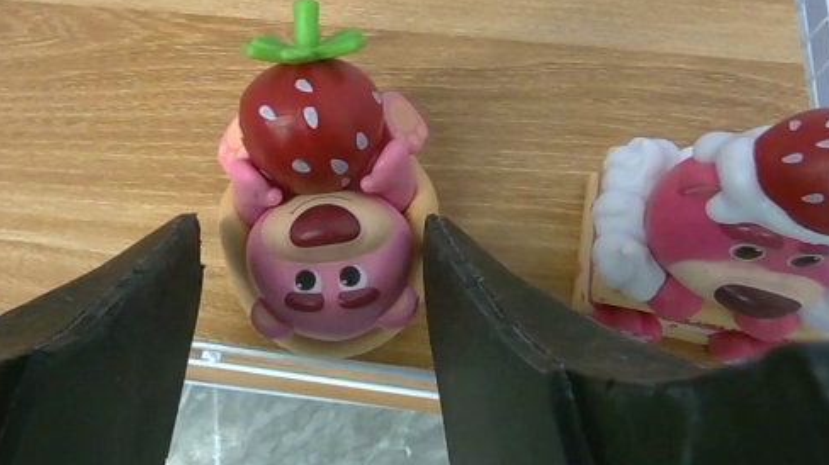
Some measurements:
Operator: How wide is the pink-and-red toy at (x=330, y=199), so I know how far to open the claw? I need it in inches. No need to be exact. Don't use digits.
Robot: two inches
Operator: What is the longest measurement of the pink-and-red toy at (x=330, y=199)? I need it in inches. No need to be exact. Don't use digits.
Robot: three inches
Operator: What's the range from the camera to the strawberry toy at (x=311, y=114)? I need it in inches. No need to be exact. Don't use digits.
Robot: five inches
